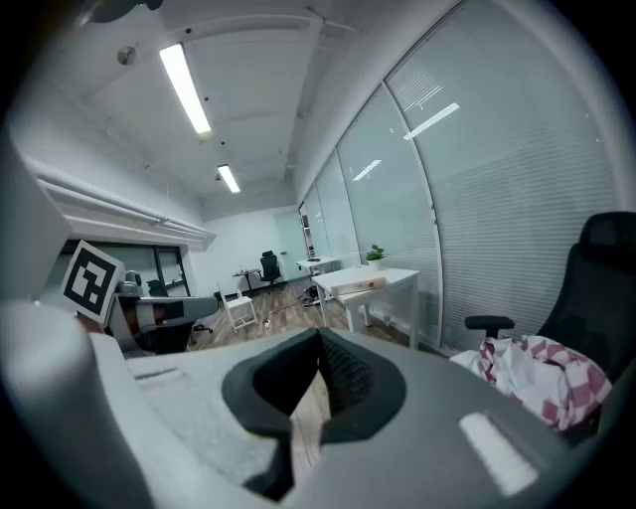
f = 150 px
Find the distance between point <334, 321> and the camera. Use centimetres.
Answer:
About 202.1 centimetres.
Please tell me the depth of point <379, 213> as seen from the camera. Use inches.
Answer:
Maybe 56.5 inches.
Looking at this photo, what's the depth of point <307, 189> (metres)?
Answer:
3.465 metres.
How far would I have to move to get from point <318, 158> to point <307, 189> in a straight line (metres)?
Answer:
Estimated: 1.058 metres.
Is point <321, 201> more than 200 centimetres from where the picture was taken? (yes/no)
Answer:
yes
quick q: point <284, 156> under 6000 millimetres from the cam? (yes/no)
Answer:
yes
